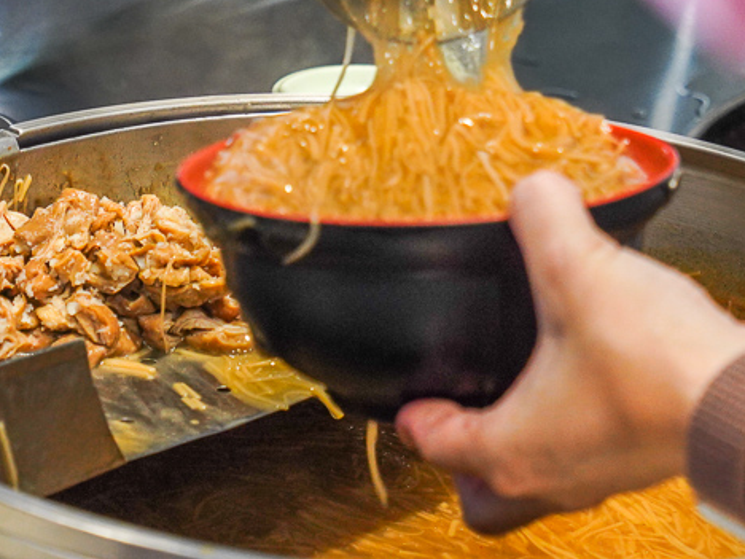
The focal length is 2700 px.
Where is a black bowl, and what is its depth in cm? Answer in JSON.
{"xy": [401, 290], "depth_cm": 78.4}
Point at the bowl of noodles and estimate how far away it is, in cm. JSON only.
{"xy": [408, 228], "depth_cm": 77.7}
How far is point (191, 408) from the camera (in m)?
0.972
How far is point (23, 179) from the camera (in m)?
1.024
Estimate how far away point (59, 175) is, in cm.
103.4
